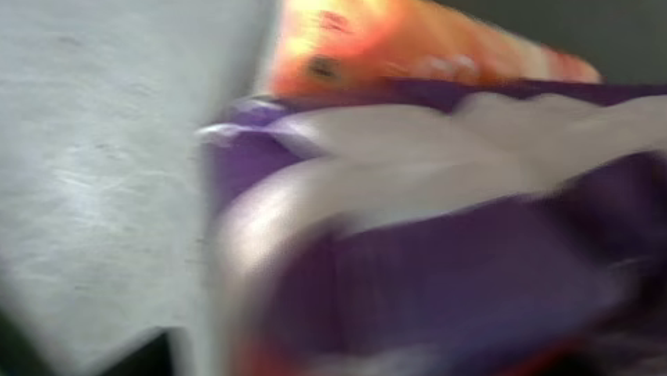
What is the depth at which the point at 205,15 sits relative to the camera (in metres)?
0.108

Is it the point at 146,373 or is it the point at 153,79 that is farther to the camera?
the point at 153,79

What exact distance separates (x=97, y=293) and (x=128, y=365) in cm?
5.5

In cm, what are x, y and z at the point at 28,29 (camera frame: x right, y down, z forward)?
(-6.9, -3.6, 10.3)

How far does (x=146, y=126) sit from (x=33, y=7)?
0.112 ft

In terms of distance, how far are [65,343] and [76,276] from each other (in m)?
0.021

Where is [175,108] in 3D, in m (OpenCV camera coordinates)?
(-0.039, -0.020, 0.112)

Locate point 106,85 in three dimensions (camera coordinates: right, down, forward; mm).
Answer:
(-54, -24, 108)

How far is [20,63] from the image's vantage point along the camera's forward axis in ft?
0.343

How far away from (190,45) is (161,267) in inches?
2.32

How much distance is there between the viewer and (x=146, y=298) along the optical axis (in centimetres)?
12.5

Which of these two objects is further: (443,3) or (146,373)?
(443,3)

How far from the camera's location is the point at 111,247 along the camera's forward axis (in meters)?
0.120

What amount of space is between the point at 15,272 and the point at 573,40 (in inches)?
6.39

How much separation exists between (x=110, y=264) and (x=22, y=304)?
0.025 m

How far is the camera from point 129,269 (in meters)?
0.122

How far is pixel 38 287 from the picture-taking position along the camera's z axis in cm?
12.0

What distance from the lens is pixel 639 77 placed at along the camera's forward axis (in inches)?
5.11

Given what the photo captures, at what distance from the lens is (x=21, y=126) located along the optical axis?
10.8 cm

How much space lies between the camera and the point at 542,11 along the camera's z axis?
0.120m
